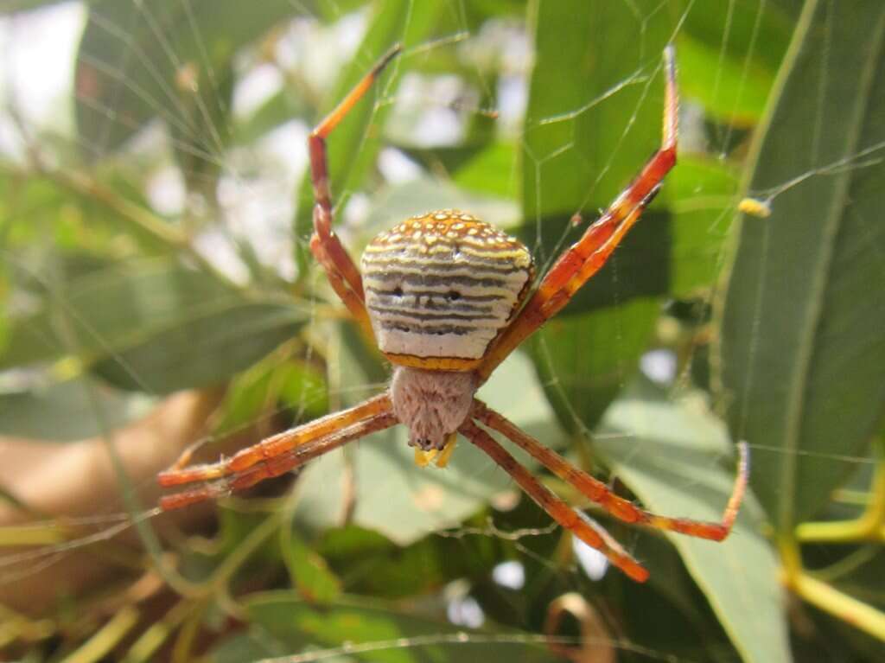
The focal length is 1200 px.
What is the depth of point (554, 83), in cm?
7.9
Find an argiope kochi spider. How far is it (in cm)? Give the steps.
Location: (455, 342)
Opposite edges: (159, 475), (672, 166)
Apparent size = sqrt((672 - 159)**2 + (475 - 166)**2) = 599 px
Physical size ~ 4.3 cm
Distance from the camera = focal length * physical size / apparent size = 1200 * 4.3 / 599 = 8.6 cm
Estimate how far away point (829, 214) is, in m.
0.076
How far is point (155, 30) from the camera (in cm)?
10.9
